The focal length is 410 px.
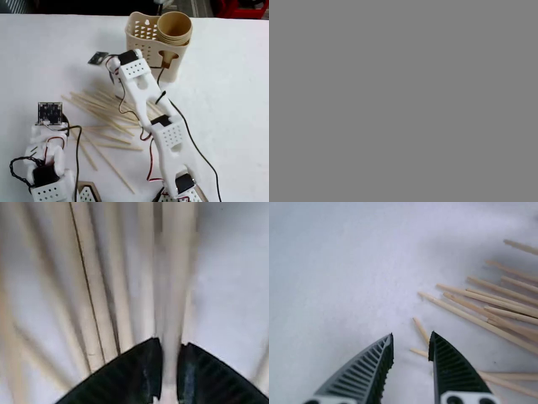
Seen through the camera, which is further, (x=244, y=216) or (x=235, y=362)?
(x=235, y=362)

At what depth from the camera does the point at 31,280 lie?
16.2cm

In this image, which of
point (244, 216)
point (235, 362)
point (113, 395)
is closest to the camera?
point (113, 395)

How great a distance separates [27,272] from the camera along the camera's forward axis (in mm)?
161

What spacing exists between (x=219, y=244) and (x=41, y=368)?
0.093 meters

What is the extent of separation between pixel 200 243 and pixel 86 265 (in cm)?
4.3

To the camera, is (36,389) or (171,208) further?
(36,389)

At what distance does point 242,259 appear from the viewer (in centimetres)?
14.6

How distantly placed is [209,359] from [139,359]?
22mm

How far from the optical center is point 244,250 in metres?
0.144

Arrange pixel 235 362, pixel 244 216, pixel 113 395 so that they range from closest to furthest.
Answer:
pixel 113 395, pixel 244 216, pixel 235 362

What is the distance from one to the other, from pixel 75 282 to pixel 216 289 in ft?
0.176

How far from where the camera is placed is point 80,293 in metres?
0.161

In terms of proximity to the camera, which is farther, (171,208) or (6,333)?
(6,333)

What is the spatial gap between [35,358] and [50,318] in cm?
2.1

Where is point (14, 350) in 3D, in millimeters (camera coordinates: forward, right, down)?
(178, -50, 20)

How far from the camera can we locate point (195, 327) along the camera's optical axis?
0.162 m

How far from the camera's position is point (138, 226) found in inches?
5.78

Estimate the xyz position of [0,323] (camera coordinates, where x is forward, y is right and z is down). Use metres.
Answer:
(0.172, -0.054, 0.008)

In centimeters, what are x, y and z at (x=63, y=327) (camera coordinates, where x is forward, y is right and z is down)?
(16.9, -2.8, 1.0)

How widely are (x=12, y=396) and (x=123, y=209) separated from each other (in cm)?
10.0

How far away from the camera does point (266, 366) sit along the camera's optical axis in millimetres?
166

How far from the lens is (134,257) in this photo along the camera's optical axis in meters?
0.153
